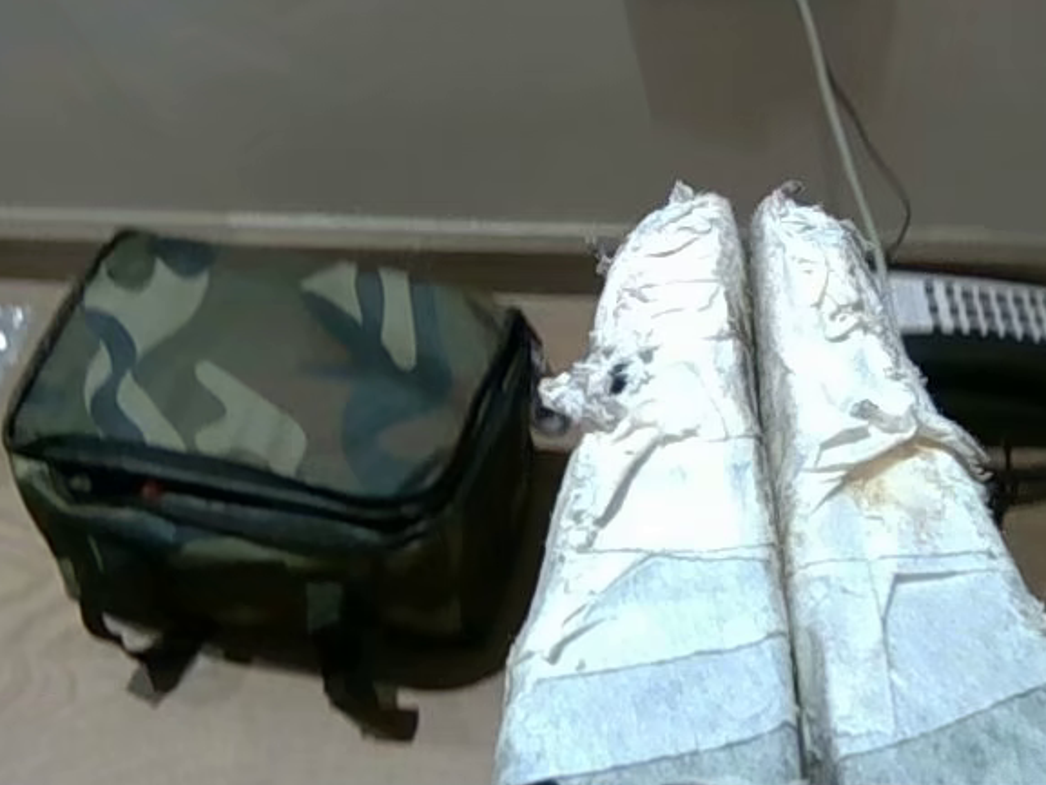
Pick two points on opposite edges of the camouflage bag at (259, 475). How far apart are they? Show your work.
Actual size ≈ 34.0 cm
Edge pixels: (7, 422), (517, 530)
Size in pixels = √((517 − 7)² + (530 − 422)²) = 521 px
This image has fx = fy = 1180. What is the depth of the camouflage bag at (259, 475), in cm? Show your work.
Depth = focal length × actual size / size in pixels = 1180 × 34.0 / 521 = 77.0 cm
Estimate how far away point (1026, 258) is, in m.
1.029
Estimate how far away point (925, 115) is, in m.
0.931
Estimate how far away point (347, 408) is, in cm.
74.5
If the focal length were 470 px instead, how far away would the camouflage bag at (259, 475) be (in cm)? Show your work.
Depth = focal length × actual size / size in pixels = 470 × 34.0 / 521 = 30.7 cm
